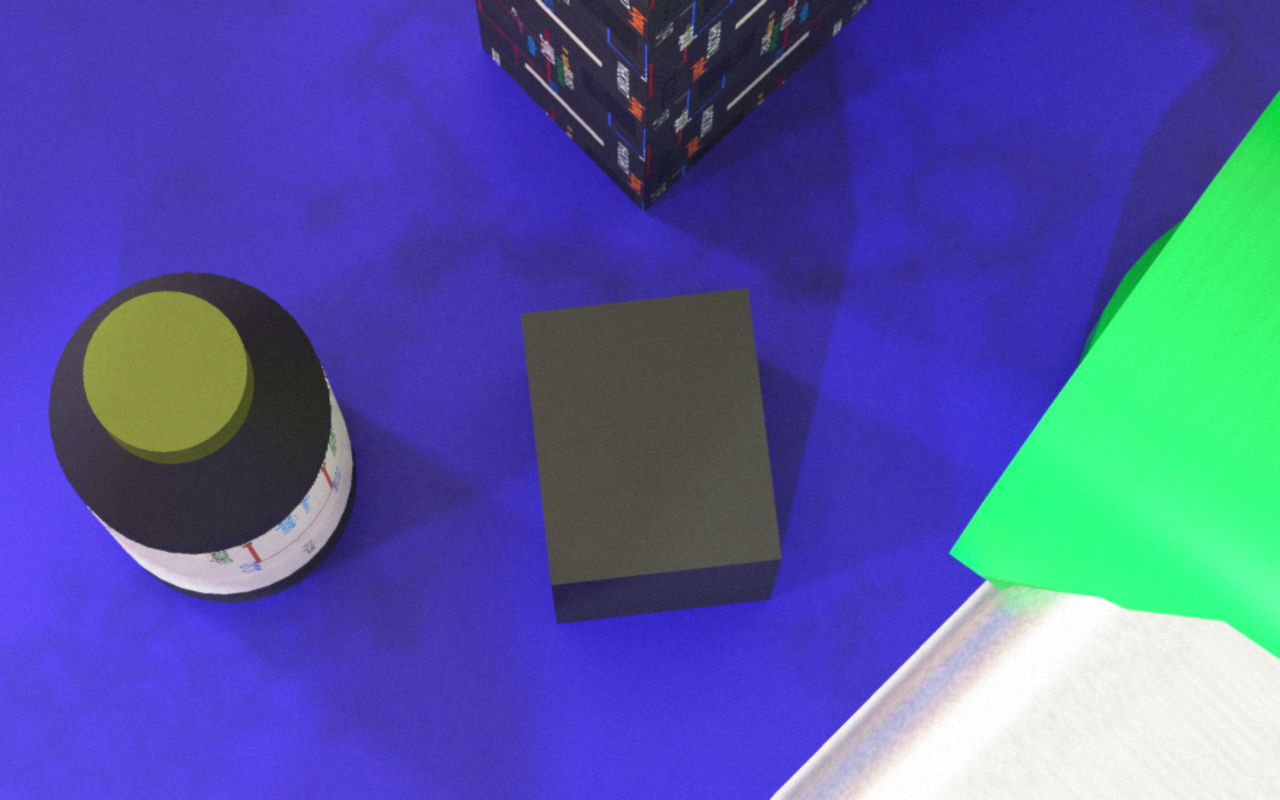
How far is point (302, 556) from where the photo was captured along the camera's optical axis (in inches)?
30.57

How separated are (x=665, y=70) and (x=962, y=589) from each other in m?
0.148

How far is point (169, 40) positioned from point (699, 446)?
164 mm

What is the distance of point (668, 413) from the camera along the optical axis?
746mm

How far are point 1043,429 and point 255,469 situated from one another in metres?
0.289

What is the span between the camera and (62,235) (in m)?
0.814

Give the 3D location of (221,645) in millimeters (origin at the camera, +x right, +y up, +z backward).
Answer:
(-89, -52, -798)

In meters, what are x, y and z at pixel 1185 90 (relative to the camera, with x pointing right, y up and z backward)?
(0.119, 0.068, -0.821)

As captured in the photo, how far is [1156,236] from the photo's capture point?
2.674ft

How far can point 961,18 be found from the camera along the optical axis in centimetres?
82.4

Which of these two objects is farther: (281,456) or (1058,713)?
(281,456)

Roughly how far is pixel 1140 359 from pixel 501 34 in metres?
0.369

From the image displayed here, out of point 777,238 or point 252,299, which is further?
point 777,238

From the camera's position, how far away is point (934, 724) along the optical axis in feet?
1.521

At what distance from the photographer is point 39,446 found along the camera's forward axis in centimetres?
80.5

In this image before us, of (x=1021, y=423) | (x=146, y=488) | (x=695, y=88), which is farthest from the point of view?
(x=1021, y=423)

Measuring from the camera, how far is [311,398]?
0.719m
